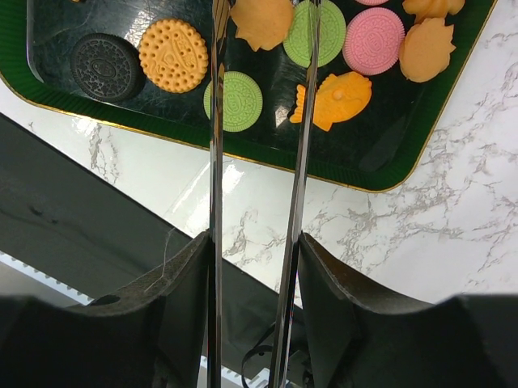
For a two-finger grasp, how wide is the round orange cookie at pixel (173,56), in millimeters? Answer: 48 mm
